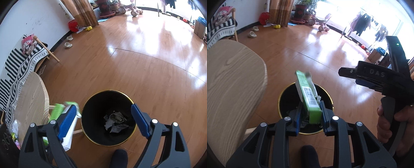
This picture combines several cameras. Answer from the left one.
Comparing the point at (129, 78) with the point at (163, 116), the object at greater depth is the point at (129, 78).
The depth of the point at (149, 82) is 550mm.
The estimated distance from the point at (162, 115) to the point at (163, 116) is 10mm.
